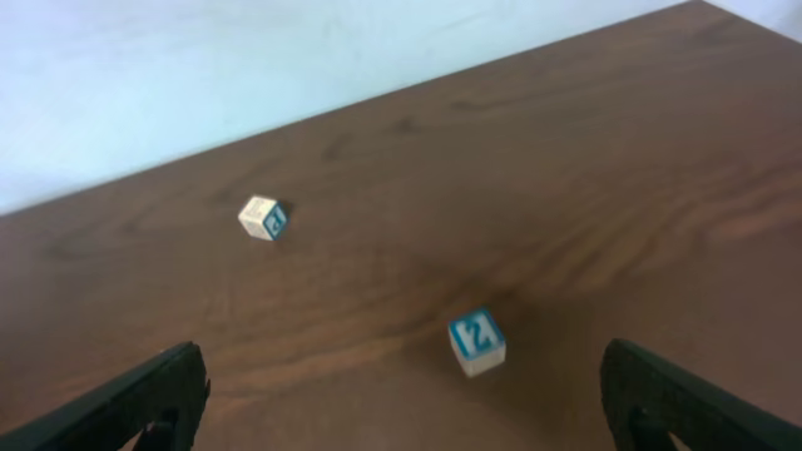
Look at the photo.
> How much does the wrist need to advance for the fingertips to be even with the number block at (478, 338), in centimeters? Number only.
14.4
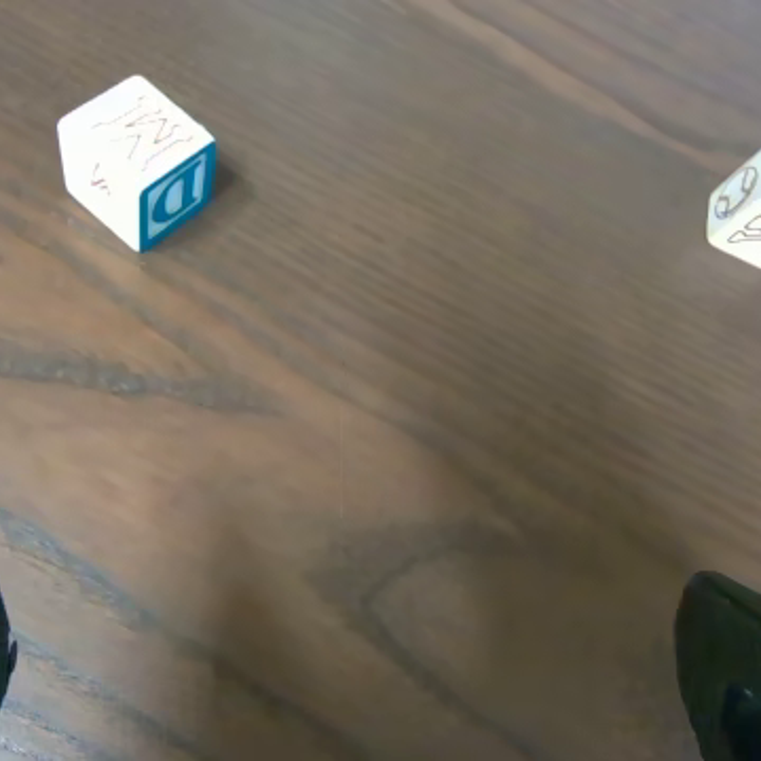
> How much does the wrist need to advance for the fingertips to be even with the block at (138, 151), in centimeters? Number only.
11.2
